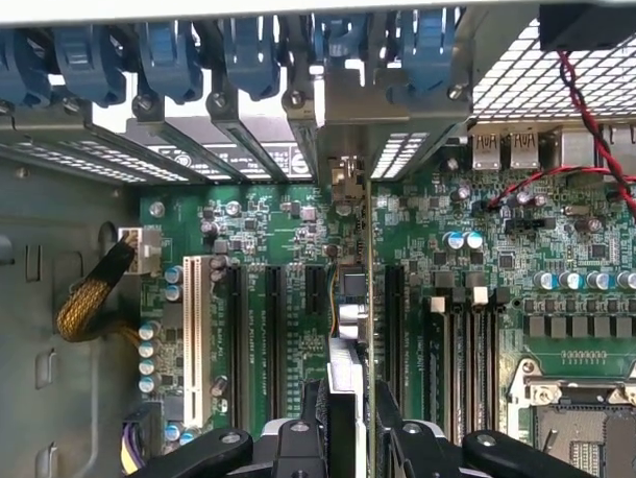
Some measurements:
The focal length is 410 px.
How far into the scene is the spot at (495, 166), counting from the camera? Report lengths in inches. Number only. 7.8
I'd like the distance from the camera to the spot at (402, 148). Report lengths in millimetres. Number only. 139
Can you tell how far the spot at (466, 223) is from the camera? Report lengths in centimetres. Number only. 21.3
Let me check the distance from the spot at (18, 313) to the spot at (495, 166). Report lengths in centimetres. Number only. 21.1
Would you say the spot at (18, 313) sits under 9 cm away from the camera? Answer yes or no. no
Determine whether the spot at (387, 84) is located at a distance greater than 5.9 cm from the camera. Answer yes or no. yes
